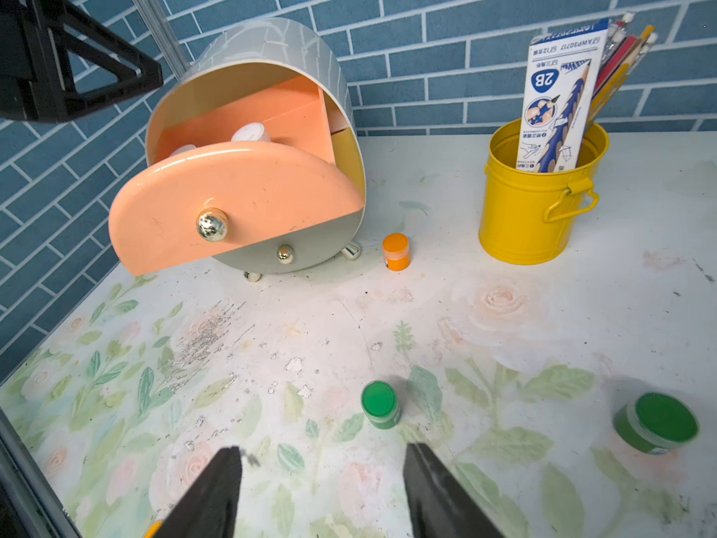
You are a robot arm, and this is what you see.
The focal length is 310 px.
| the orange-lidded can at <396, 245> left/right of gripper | Right |
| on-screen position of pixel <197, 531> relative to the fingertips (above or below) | Below |
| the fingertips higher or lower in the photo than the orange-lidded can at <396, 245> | Lower |
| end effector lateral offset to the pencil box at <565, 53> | 197 mm right |
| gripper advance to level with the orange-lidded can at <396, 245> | 304 mm |
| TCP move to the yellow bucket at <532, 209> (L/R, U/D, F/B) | 212 mm right; 14 mm up; 238 mm forward |
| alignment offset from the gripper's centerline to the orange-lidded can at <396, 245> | 101 mm right; 45 mm down |
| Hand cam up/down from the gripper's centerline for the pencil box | Up |
